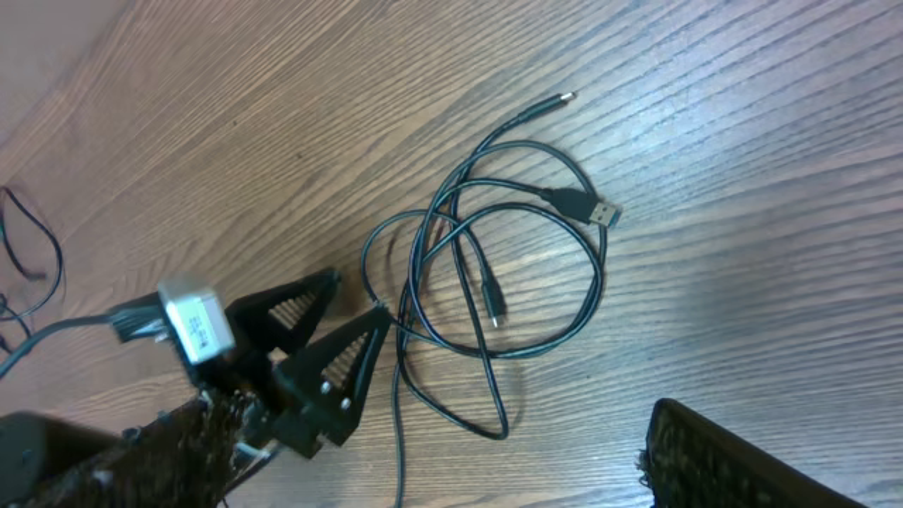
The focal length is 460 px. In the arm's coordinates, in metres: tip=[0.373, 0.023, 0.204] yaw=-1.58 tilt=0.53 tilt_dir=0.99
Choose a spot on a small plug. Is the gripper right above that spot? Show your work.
Small plug: pixel (494, 298)
Spot straight below the gripper: (600, 263)
Offset right in the image ~ -0.068 m
Offset up in the image ~ -0.030 m
Image right, in the arm's axes = (cos(yaw), sin(yaw)) = (cos(-1.58), sin(-1.58)) = (-0.009, -1.000)
Image up, in the arm's axes = (-sin(yaw), cos(yaw)) = (1.000, -0.009)
Move = offset right * image right + offset up * image up = -0.068 * (-0.009, -1.000) + (-0.030) * (1.000, -0.009) = (-0.029, 0.068) m
Target = tip + move = (0.373, 0.023) + (-0.029, 0.068) = (0.344, 0.091) m
Length of the move = sqrt((-0.029)**2 + 0.068**2) = 0.074 m
Lined up (within 0.02 m)? 0.074 >= 0.02, so no
